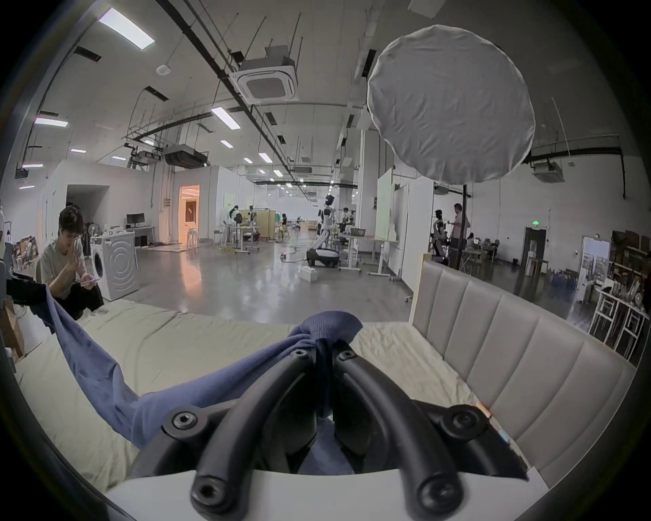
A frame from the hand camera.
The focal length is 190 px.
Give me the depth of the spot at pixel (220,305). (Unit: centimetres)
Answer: 206.9 centimetres
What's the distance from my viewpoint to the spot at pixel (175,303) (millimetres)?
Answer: 1914 millimetres
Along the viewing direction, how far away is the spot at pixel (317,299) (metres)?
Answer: 2.493 metres
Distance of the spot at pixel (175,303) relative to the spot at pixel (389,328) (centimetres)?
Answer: 244.8 centimetres
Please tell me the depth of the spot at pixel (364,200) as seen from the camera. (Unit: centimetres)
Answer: 550.6 centimetres
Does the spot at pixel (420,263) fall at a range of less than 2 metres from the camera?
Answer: Yes
